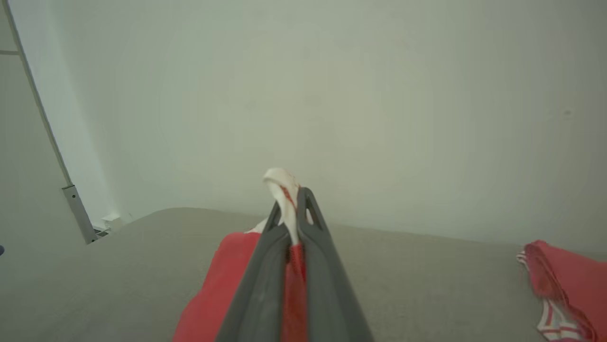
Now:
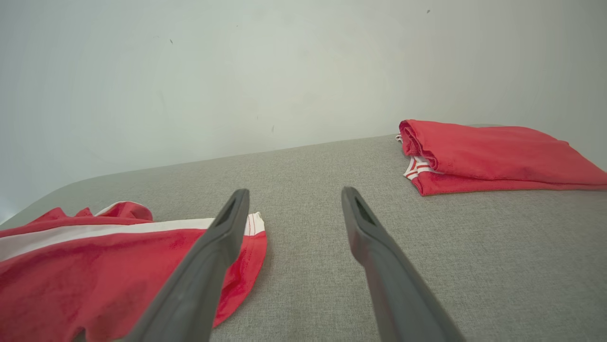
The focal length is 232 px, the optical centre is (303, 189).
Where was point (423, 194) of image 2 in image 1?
out of view
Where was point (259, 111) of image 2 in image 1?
[349, 181]
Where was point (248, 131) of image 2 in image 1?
[333, 197]
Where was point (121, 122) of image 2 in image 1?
[224, 166]
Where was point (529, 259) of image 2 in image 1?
out of view
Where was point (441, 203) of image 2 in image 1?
out of view
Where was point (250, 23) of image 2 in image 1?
[360, 102]
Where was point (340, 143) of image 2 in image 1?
[441, 243]
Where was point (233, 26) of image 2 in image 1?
[343, 103]
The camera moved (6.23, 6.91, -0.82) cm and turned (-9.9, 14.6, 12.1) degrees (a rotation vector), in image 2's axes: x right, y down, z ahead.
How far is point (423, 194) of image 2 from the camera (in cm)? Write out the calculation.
In image 1: out of view, so can't triangulate
Depth ≈ 26.4 cm
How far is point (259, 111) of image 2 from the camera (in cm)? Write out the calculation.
In image 1: (349, 181)
Lens distortion: small
Without the rotation = (349, 181) rotated by (9.9, -14.6, -12.1) degrees = (283, 137)
Parallax in y = 137 − 111 = 26 px
Pixels from centre = 137 − 189 = -52 px
Depth = (focal length × move down − pixels from centre × move ahead) / parallax = (232 × 6.91 − (-52) × (-0.82)) / 26 = (1603.12 − 42.64) / 26 = 1560.48 / 26 = 60.0 cm
